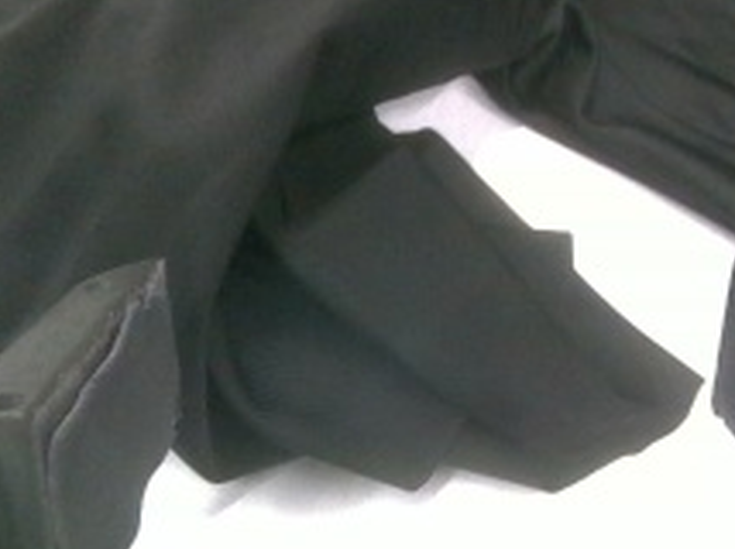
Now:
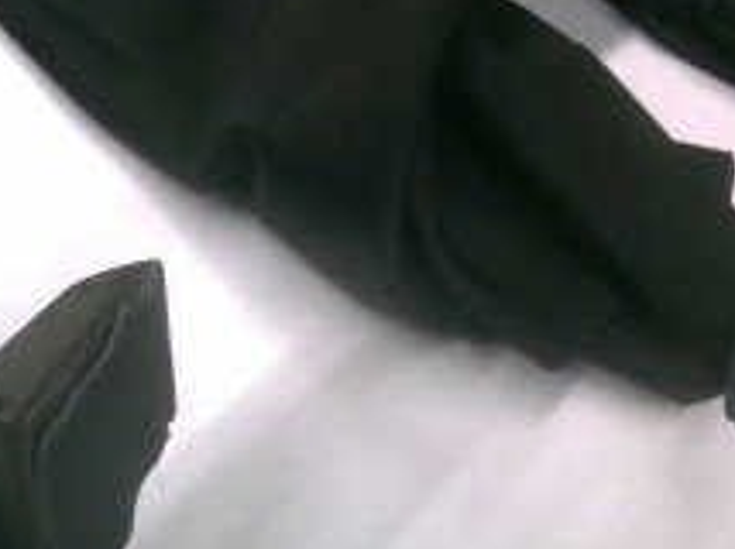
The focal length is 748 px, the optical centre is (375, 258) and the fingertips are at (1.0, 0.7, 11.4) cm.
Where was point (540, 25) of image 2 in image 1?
[399, 140]
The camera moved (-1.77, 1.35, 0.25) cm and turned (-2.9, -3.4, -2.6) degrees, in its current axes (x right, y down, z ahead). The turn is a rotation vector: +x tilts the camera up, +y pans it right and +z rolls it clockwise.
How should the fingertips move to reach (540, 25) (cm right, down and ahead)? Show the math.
In image 1: (399, 140)
Lens distortion: small
Corrected for the turn = (399, 140) rotated by (2.9, 3.4, 2.6) degrees = (450, 103)
Shift in x = 450 − 540 = -90 px
Pixels from centre = 450 − 375 = 75 px
Depth = (focal length × move right − pixels from centre × move ahead) / shift = (748 × (-1.77) − 75 × 0.25) / (-90) = (-1323.96 − 18.75) / (-90) = -1342.71 / (-90) = 14.9 cm
Right of the camera = (x − centre x) × depth / focal length = (540 − 375) × 14.9 / 748 = 3.3 cm
Down from the camera = (y − centre y) × depth / focal length = (25 − 258) × 14.9 / 748 = -4.6 cm
From the fingertips = (right, down, depth) − fingertips = (3.3, -4.6, 14.9) − (1.0, 0.7, 11.4) = (2.3, -5.3, 3.5) cm
Between the fingers? no
